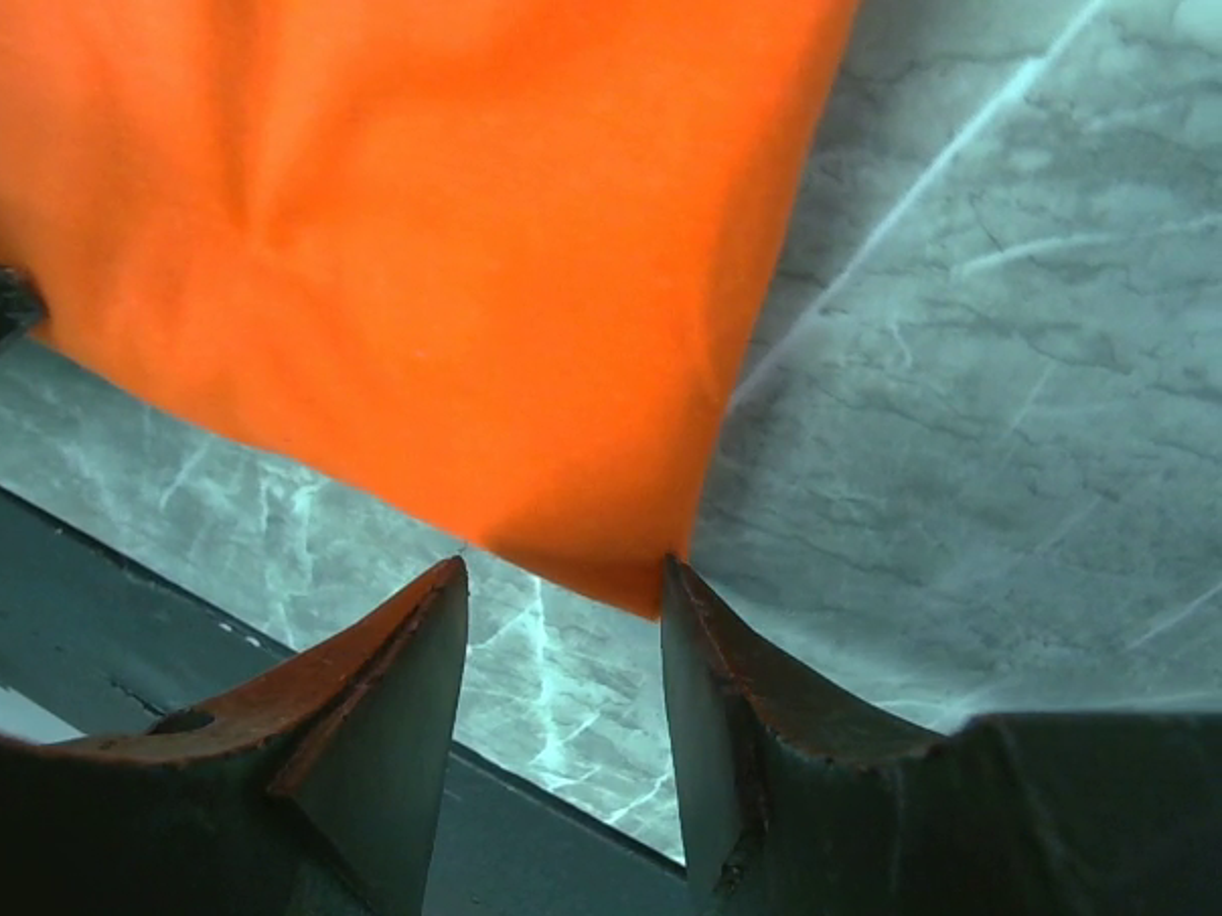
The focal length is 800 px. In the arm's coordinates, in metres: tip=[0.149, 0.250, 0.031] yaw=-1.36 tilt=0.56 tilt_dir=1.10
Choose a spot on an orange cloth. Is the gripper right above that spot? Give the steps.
Orange cloth: at (440, 254)
Where the gripper would land: (577, 562)
Gap right in the picture ~ -0.025 m
Gap up in the picture ~ 0.056 m
Picture right, in the arm's axes = (cos(yaw), sin(yaw)) = (cos(-1.36), sin(-1.36)) = (0.209, -0.978)
Picture up, in the arm's axes = (-sin(yaw), cos(yaw)) = (0.978, 0.209)
Move = gap right * picture right + gap up * picture up = -0.025 * (0.209, -0.978) + 0.056 * (0.978, 0.209) = (0.050, 0.036) m
Goal = tip + move = (0.149, 0.250) + (0.050, 0.036) = (0.199, 0.286) m
Length of the move = sqrt(0.050**2 + 0.036**2) = 0.062 m
Lined up (within 0.02 m)? 0.062 >= 0.02, so no
